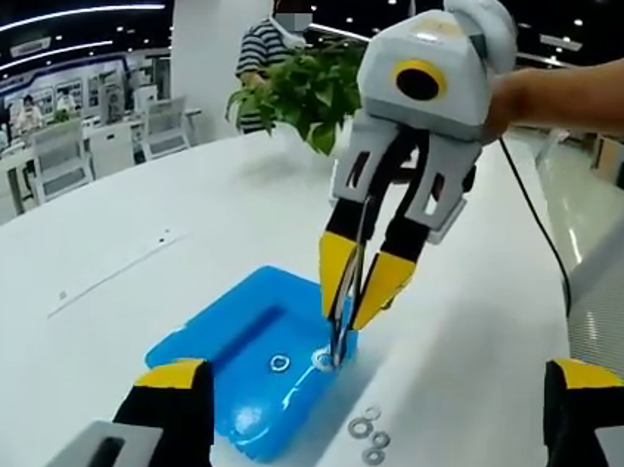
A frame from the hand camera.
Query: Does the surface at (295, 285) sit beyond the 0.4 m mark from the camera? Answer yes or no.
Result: no
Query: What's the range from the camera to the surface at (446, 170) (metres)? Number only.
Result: 0.168
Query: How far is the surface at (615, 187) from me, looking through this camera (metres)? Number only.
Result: 2.948
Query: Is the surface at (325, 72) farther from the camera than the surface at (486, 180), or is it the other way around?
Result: surface at (486, 180)
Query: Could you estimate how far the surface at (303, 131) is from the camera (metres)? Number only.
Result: 0.691
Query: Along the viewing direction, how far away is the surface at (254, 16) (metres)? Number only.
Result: 2.846
